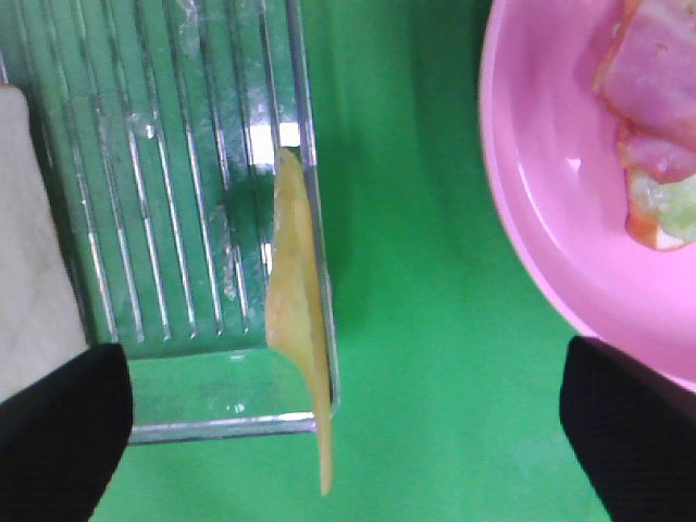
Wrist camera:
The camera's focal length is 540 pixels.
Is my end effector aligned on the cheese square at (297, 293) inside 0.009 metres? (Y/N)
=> N
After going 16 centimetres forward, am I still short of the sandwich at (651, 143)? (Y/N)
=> N
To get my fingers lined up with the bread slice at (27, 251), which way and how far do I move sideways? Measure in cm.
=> Best guess: 11.3 centimetres to the left.
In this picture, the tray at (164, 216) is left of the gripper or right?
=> Pretty sure it's left.
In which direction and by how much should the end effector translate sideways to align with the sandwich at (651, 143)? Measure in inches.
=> From here, 3.8 inches to the right.
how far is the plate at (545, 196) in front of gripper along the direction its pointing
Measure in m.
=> About 0.086 metres along the axis.
